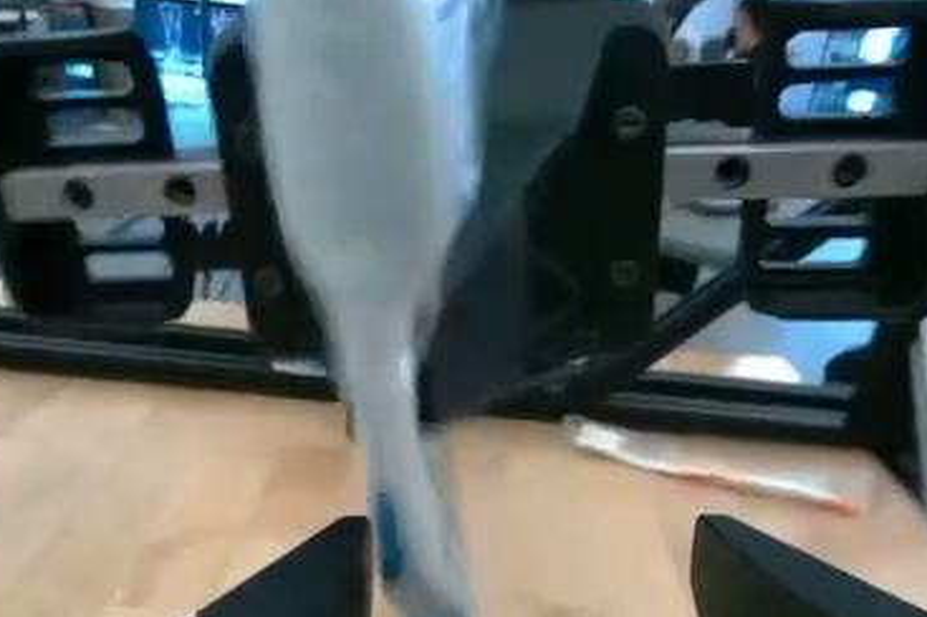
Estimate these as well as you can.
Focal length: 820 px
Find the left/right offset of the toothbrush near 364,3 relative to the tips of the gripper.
Estimate: 1.8 centimeters to the left.
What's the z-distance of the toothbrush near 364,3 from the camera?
It's roughly 7.3 centimeters from the lens.
